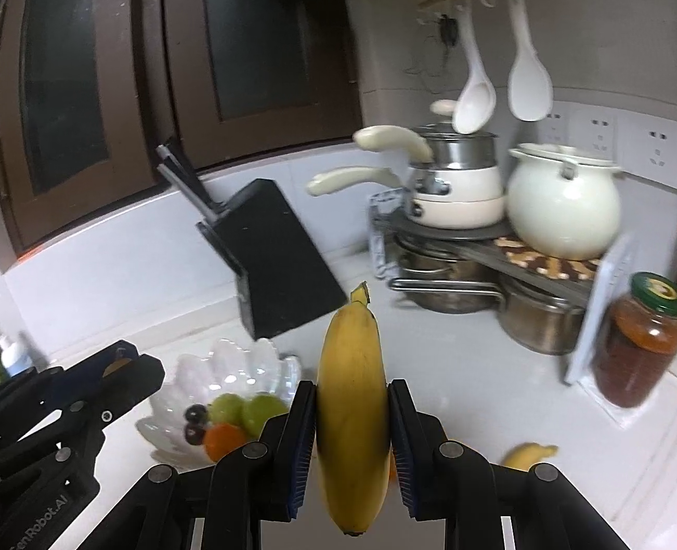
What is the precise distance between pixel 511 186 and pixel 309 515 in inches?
17.16

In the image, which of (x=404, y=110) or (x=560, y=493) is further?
(x=404, y=110)

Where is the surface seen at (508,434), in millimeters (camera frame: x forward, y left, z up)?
(272, -179, -165)

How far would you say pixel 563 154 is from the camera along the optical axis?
0.26m

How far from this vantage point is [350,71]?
55.3cm

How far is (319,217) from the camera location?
1.912 feet

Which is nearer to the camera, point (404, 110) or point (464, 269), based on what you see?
point (464, 269)

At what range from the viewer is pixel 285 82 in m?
0.53

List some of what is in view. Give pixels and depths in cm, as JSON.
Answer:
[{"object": "yellow banana", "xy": [353, 405], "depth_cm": 10.1}, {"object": "bowl", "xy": [243, 369], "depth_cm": 38.1}]

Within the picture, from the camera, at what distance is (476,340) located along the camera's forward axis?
41.8 centimetres

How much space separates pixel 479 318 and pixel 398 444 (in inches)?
16.73

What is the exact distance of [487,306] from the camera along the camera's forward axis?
0.47 m

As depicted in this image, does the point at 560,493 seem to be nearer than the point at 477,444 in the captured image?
Yes

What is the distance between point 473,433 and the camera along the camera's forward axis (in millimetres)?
286

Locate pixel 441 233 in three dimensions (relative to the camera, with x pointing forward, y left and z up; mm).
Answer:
(438, -145, 61)

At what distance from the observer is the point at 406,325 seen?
476 millimetres

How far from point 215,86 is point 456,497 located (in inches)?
24.77

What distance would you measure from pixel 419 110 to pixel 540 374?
503 millimetres
